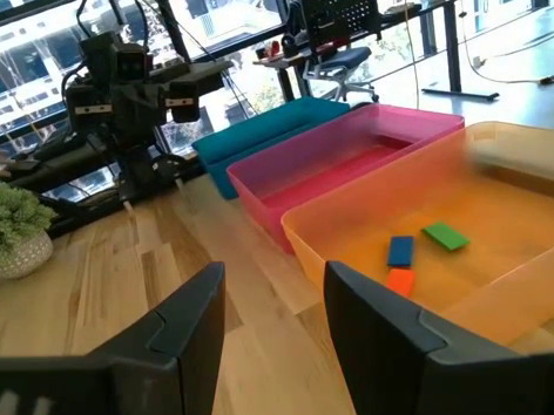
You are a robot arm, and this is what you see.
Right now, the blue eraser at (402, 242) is 12 in from the gripper tips.
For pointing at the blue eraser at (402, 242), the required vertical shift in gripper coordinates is down.
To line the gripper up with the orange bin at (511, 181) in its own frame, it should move 11 in to the right and 2 in down.
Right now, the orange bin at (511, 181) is 16 in from the gripper tips.
